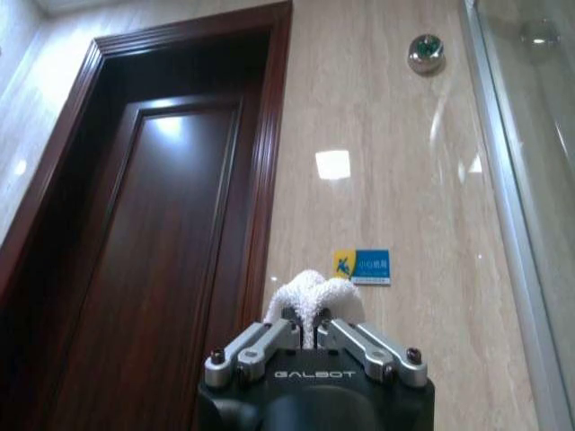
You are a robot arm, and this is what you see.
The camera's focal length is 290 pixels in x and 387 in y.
Question: Give the depth of the towel at (311, 301) relative to the camera. Answer in a sentence.
Answer: Along the camera's viewing axis, the towel at (311, 301) is 18.6 cm out.

Question: Report the depth value at the spot at pixel (54, 116). Answer in a sentence.
Answer: The distance between the camera and the spot at pixel (54, 116) comes out to 110.0 cm.

Question: If you measured straight from the towel at (311, 301) to the spot at pixel (64, 124) with a ruler, what would you get? Answer in a sentence.
Answer: The distance separating the towel at (311, 301) and the spot at pixel (64, 124) is roughly 120.1 cm.

Question: Estimate depth: the spot at pixel (509, 343). Answer in a sentence.
Answer: The depth of the spot at pixel (509, 343) is 52.4 cm.

Question: Using depth, how far is the spot at pixel (54, 116) from the spot at pixel (133, 26)? Answer in a sentence.
Answer: The straight-line distance between the spot at pixel (54, 116) and the spot at pixel (133, 26) is 40.3 cm.

Question: For this image, determine the depth of the spot at pixel (371, 271). Answer in a sentence.
Answer: The spot at pixel (371, 271) sits 62.4 cm from the camera.

